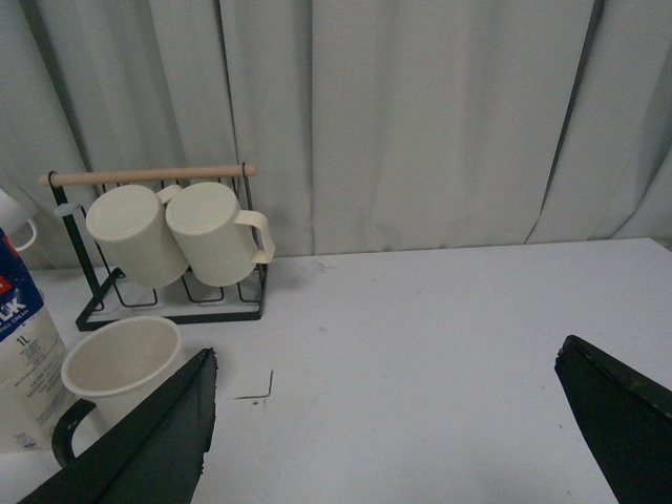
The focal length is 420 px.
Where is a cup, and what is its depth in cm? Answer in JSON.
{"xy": [127, 217], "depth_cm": 41.6}
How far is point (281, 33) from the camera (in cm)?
45.5
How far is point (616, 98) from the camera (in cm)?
50.9
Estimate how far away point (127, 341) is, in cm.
38.8
